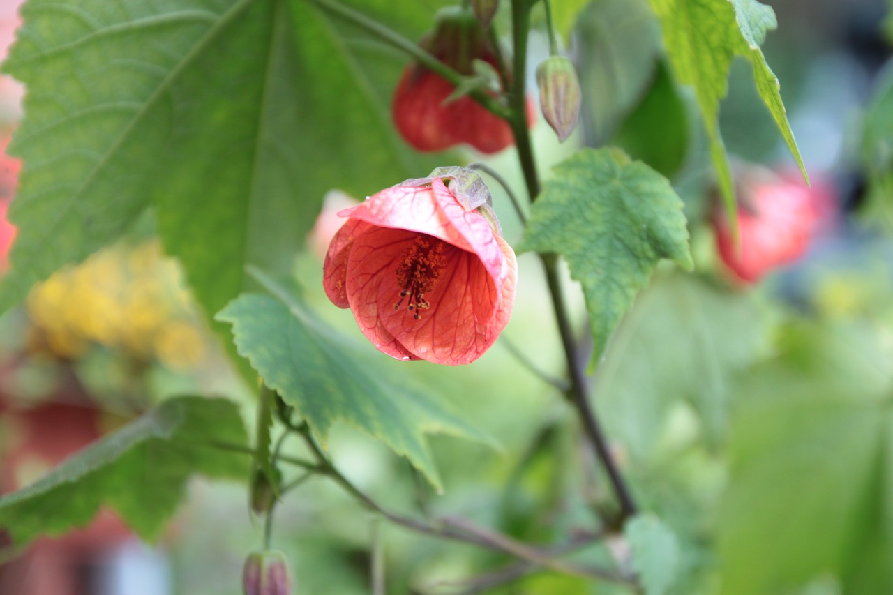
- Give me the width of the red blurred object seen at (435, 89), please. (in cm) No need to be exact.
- 4 centimeters
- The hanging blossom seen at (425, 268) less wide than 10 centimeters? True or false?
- true
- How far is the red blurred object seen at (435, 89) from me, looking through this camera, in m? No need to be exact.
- 0.40 meters
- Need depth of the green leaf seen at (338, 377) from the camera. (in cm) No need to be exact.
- 37 centimeters
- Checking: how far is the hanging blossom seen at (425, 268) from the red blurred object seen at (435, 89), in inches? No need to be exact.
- 3 inches
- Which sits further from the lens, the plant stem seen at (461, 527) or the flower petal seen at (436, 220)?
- the plant stem
